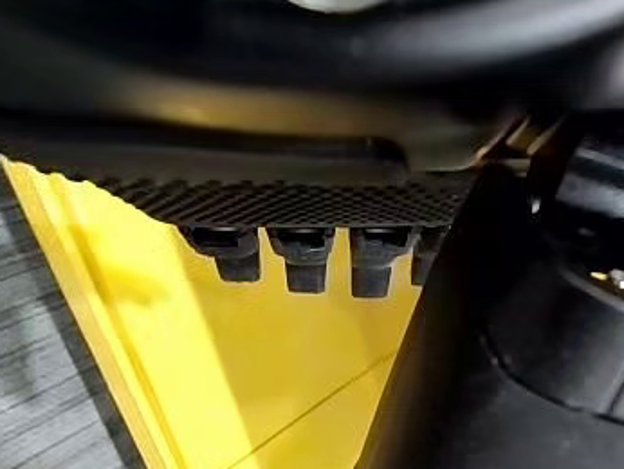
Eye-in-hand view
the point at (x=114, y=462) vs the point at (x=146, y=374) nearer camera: point at (x=146, y=374)
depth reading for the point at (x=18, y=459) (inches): 24.6
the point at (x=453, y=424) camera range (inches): 2.6
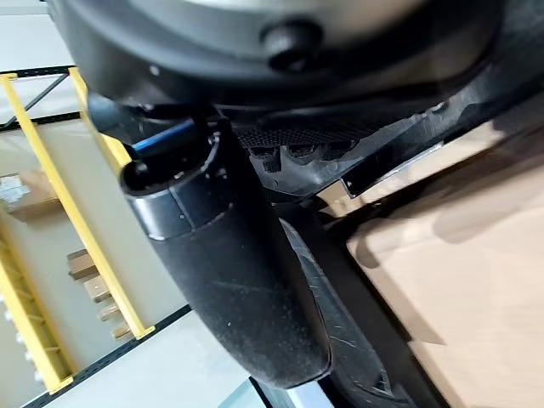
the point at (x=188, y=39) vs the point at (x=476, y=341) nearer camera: point at (x=188, y=39)
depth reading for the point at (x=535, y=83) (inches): 4.4
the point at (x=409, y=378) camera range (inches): 7.9
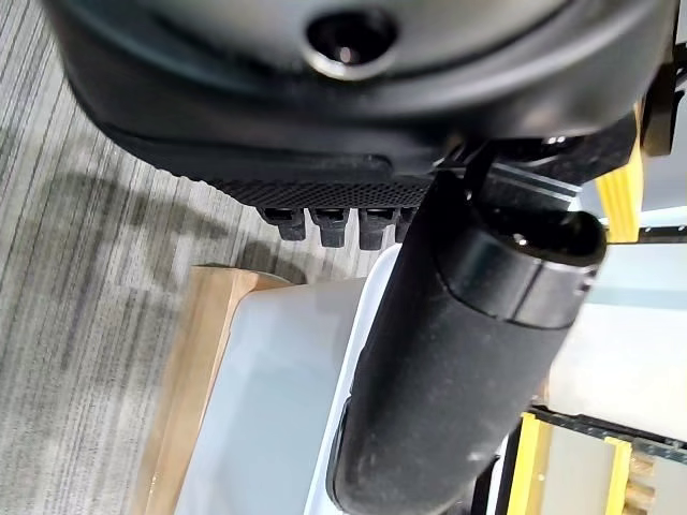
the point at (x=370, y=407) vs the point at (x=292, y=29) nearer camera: point at (x=292, y=29)
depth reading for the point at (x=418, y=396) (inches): 3.0
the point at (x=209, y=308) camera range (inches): 21.0
